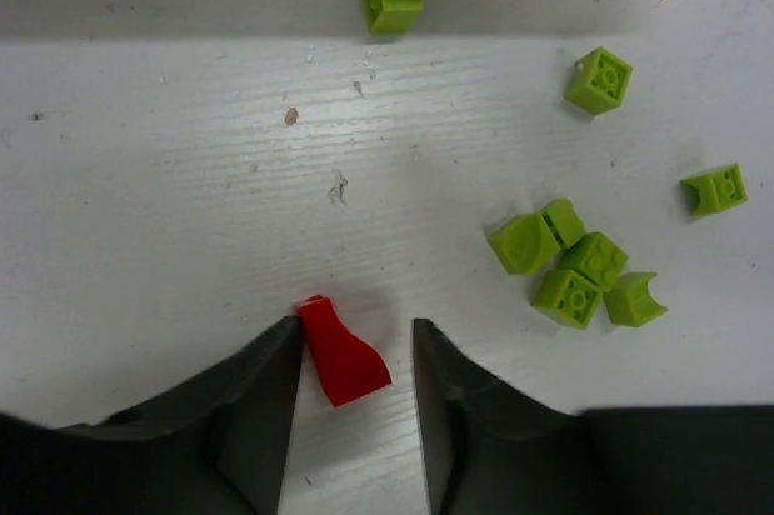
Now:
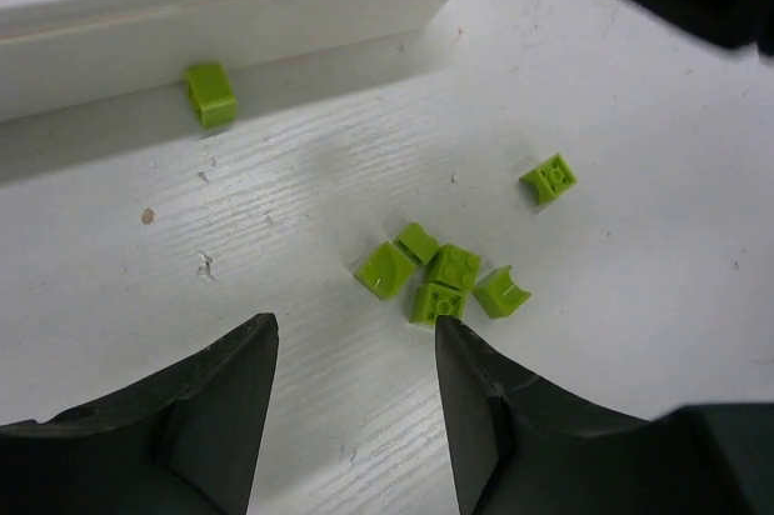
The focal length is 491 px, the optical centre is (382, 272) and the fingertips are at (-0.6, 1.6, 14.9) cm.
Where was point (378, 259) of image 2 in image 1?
[521, 229]
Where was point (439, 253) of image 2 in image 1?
[585, 239]
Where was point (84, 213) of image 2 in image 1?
[225, 94]
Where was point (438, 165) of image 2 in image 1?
[602, 142]
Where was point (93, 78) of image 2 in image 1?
out of view
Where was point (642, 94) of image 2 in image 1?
out of view
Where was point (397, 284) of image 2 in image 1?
[537, 261]
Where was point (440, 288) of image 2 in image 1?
[580, 278]
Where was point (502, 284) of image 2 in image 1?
[639, 291]
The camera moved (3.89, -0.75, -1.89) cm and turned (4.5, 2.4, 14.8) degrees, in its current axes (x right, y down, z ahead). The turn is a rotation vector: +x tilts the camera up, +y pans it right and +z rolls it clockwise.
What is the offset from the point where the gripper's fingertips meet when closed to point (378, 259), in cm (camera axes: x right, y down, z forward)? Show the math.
Match in image 1: (521, 229)
Lens distortion: small
Without the rotation = (521, 229) rotated by (-4.5, -2.4, -14.8) degrees = (488, 237)
Parallax in x = 488 - 378 = 110 px
Pixels from centre = 488 - 382 = 106 px
Depth = (focal length * move right - pixels from centre * move ahead) / parallax = (491 * 3.89 - 106 * (-1.89)) / 110 = (1909.99 - (-200.34)) / 110 = 2110.33 / 110 = 19.2 cm
Right of the camera = (x - centre x) * depth / focal length = (378 - 382) * 19.2 / 491 = -0.2 cm
Down from the camera = (y - centre y) * depth / focal length = (259 - 272) * 19.2 / 491 = -0.5 cm
Offset = (right, down, depth) - fingertips = (-0.2, -0.5, 19.2) - (-0.6, 1.6, 14.9) = (0.4, -2.1, 4.3) cm
Between the fingers? no
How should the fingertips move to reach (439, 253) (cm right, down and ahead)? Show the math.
Match in image 1: (585, 239)
Lens distortion: small
Without the rotation = (585, 239) rotated by (-4.5, -2.4, -14.8) degrees = (551, 230)
Parallax in x = 551 - 439 = 112 px
Pixels from centre = 551 - 382 = 169 px
Depth = (focal length * move right - pixels from centre * move ahead) / parallax = (491 * 3.89 - 169 * (-1.89)) / 112 = (1909.99 - (-319.41)) / 112 = 2229.4 / 112 = 19.9 cm
Right of the camera = (x - centre x) * depth / focal length = (439 - 382) * 19.9 / 491 = 2.3 cm
Down from the camera = (y - centre y) * depth / focal length = (253 - 272) * 19.9 / 491 = -0.8 cm
Offset = (right, down, depth) - fingertips = (2.3, -0.8, 19.9) - (-0.6, 1.6, 14.9) = (2.9, -2.4, 5.0) cm
Between the fingers? no
